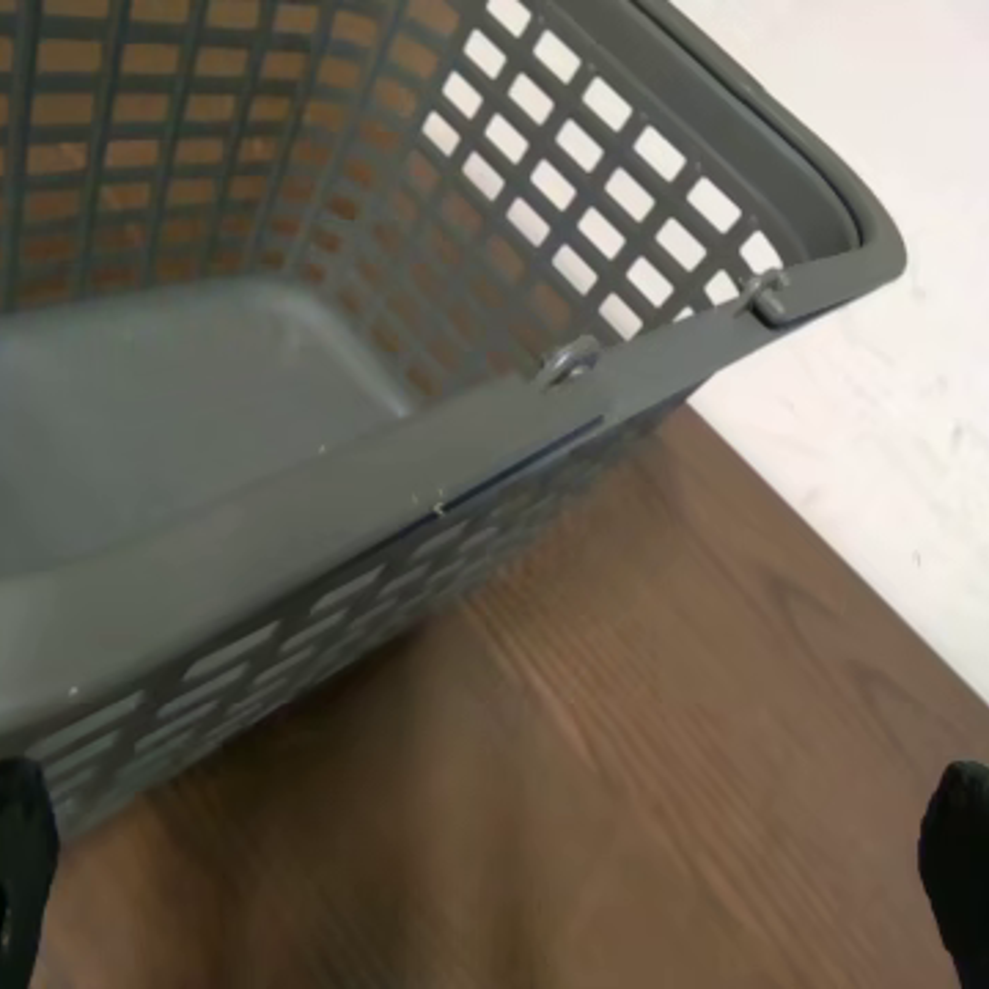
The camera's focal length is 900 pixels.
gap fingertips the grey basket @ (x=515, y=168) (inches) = 15.4
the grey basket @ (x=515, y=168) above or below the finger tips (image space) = above
